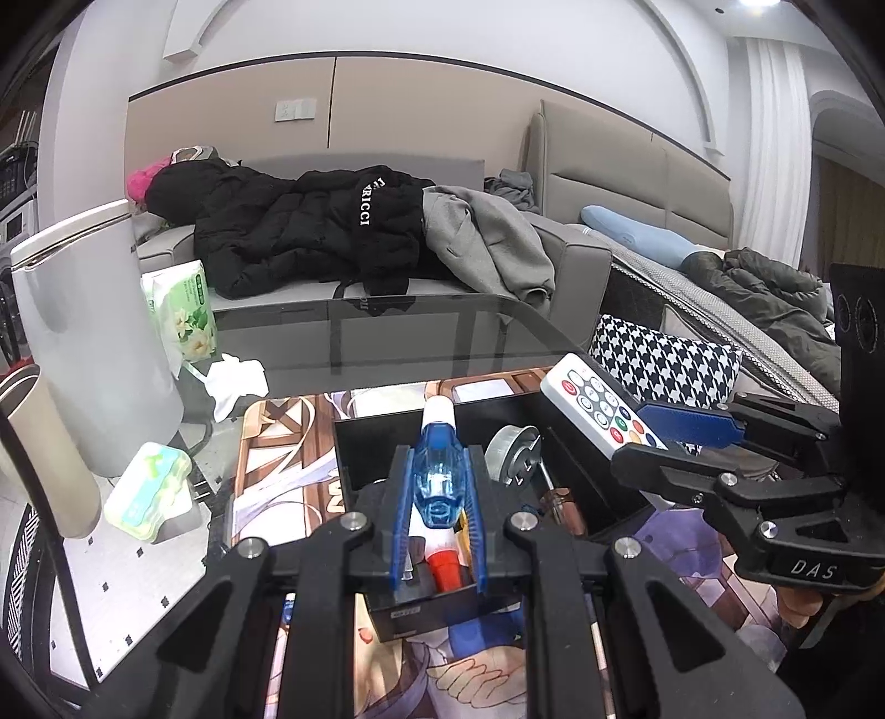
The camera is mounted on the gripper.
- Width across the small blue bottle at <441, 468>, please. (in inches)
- Around 0.7 inches.
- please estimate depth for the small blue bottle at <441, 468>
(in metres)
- Around 0.108 metres.
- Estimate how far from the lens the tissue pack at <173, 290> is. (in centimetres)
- Around 28.7 centimetres.
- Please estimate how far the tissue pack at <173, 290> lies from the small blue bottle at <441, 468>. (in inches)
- Around 14.5 inches.
